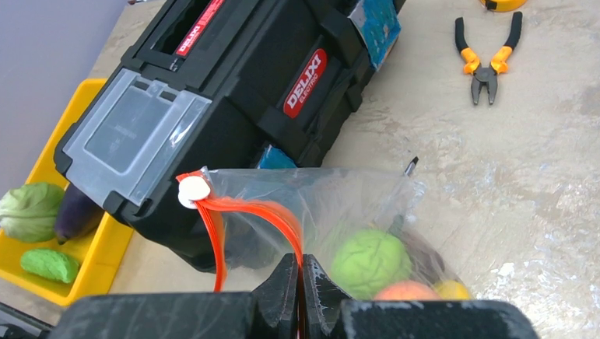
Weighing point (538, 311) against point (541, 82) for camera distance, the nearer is point (538, 311).
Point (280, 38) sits 303 mm from the camera.
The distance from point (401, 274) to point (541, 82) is 295 mm.
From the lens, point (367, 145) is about 441 mm away.
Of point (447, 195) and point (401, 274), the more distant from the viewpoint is point (447, 195).
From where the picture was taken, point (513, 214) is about 344 mm away.
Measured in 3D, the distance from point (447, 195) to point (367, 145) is 117 mm.
